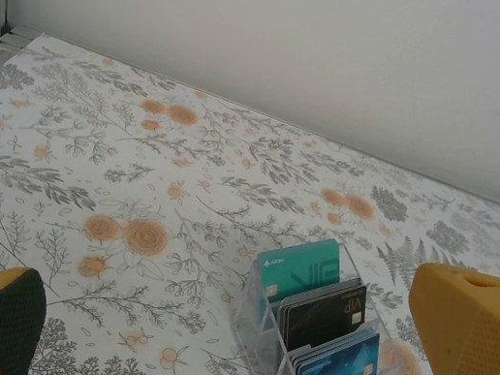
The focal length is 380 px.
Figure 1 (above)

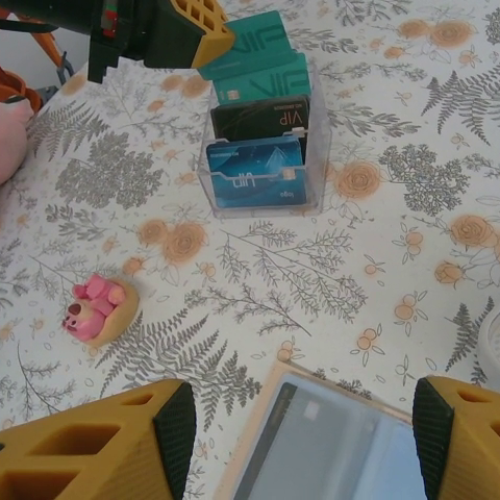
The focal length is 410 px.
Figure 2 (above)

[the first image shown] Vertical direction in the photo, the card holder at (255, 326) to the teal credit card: up.
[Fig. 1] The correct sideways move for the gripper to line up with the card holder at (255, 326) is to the right.
